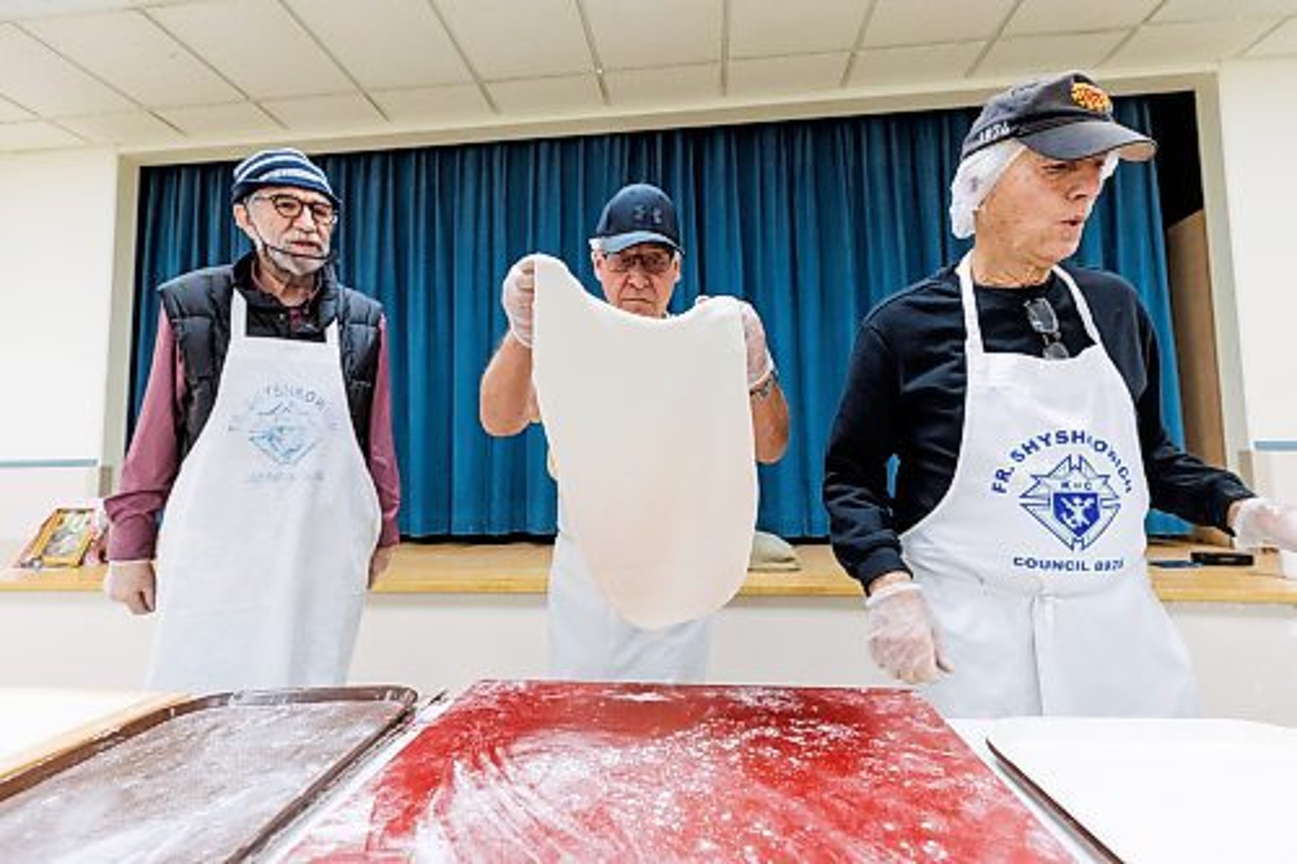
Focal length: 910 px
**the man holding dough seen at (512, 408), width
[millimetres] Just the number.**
586

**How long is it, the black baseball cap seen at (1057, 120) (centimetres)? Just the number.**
28.4

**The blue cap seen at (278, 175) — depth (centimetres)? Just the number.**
186.8

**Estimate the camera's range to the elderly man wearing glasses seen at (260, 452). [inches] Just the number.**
73.9

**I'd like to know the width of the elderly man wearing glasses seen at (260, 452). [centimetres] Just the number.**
53.8

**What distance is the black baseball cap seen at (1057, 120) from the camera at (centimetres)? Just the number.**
143.6

